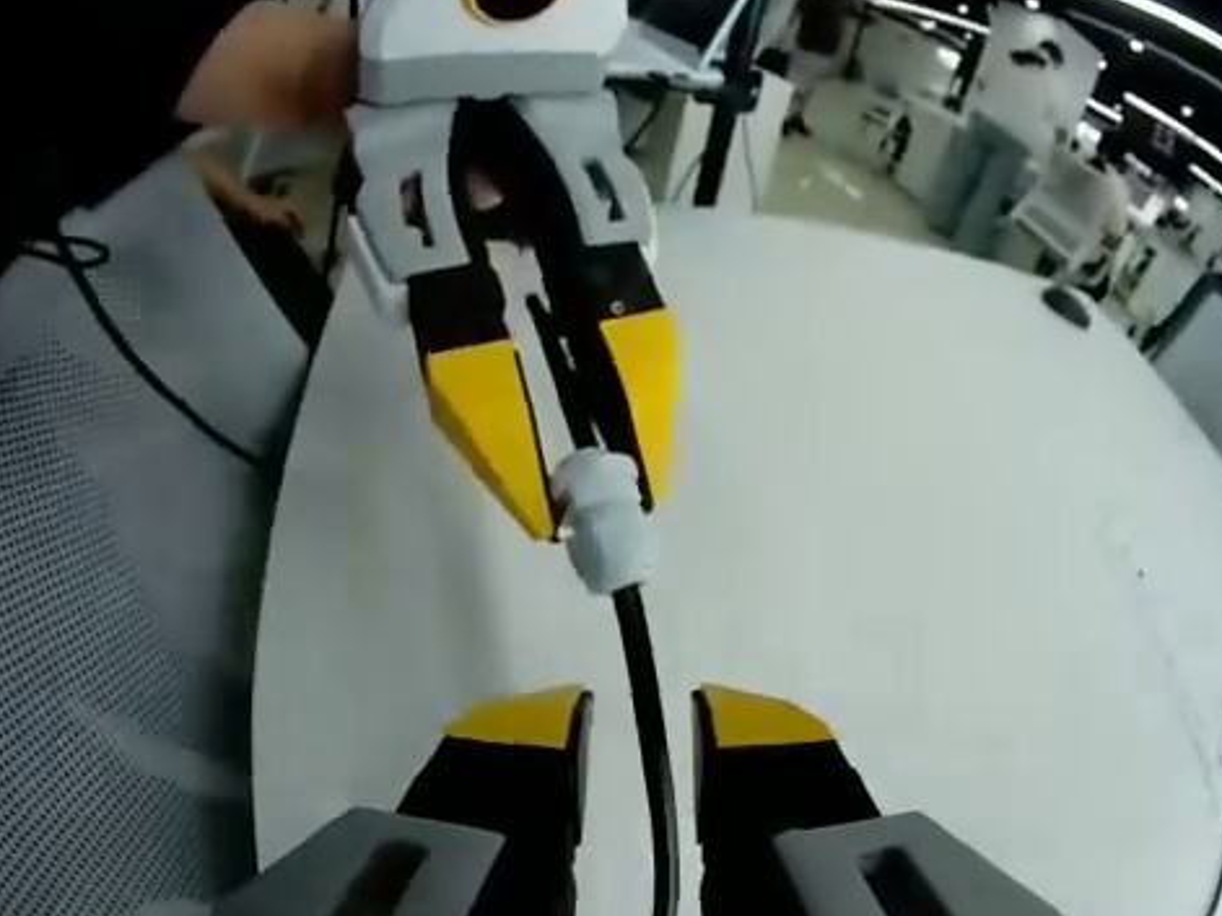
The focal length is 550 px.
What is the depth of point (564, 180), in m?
0.15
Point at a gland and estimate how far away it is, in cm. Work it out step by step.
Pixel: (603, 520)
Edge pixels: (582, 450), (621, 587)
Size in pixels = sqrt((621 - 582)^2 + (587 - 450)^2) = 142 px
Actual size ≈ 3.2 cm
Depth = focal length * actual size / size in pixels = 550 * 3.2 / 142 = 12.4 cm
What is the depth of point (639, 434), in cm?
13.4
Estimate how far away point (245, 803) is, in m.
0.15
